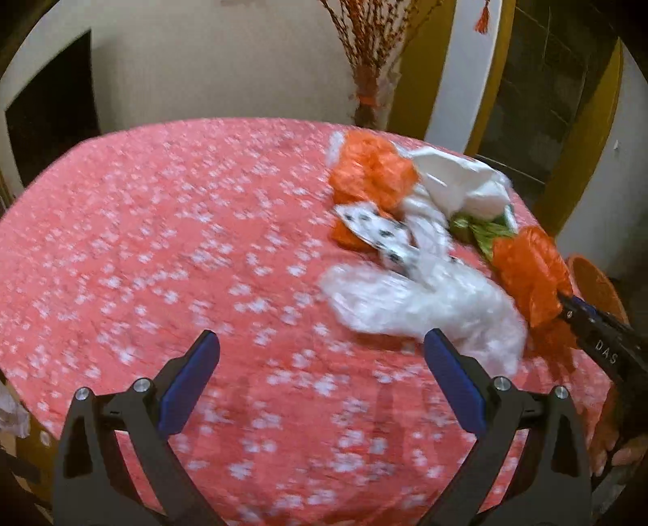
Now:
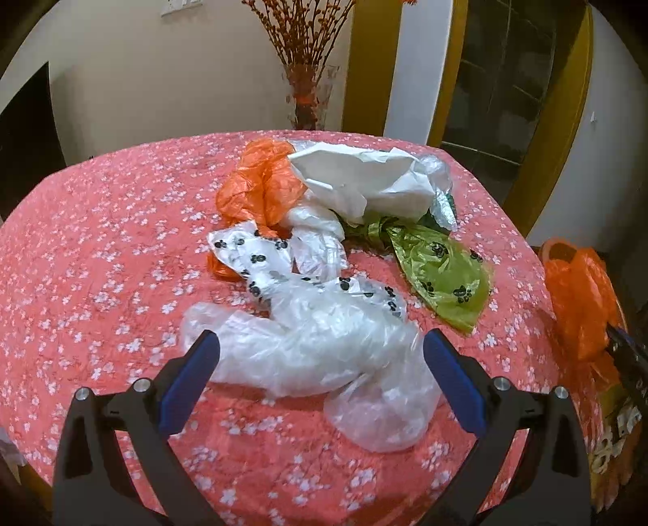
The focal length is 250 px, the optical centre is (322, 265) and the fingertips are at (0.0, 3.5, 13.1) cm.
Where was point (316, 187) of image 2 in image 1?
[433, 182]
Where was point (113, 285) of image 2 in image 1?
[216, 245]
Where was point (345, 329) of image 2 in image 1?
[476, 288]
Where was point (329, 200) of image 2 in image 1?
[438, 195]
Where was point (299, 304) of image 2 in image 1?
[440, 270]
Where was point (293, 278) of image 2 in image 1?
[422, 251]
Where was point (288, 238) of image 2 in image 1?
[402, 220]
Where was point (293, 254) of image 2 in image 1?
[412, 234]
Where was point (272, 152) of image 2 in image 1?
[375, 146]
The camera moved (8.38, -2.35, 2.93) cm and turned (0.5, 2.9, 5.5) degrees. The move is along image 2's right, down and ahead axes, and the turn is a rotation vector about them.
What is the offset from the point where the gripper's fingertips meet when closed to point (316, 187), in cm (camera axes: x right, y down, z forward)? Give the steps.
Same point in image 1: (433, 182)
Lens distortion: too large to triangulate
Estimated depth: about 17.8 cm
Right of the camera: about -0.4 cm
Down from the camera: about -5.8 cm
Offset = (right, down, depth) - fingertips = (-0.4, -5.8, 17.8) - (0.0, 3.5, 13.1) = (-0.4, -9.3, 4.7) cm
Is that point where the fingertips would close? no
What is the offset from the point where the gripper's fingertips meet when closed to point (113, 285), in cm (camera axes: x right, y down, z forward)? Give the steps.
Same point in image 1: (216, 245)
Lens distortion: too large to triangulate
Estimated depth: about 16.0 cm
Right of the camera: about -18.3 cm
Down from the camera: about 1.8 cm
Offset = (right, down, depth) - fingertips = (-18.3, 1.8, 16.0) - (0.0, 3.5, 13.1) = (-18.3, -1.7, 2.9) cm
Is that point where the fingertips would close? no
